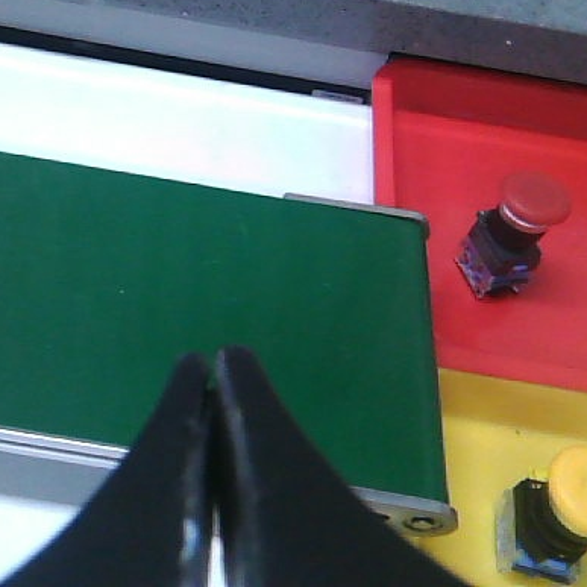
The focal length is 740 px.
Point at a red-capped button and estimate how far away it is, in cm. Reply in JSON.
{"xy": [534, 199], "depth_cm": 39.0}
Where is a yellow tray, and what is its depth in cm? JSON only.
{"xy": [507, 428], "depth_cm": 38.1}
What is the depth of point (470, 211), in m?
0.48
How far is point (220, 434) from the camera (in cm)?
9.0
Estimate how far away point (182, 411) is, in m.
0.09
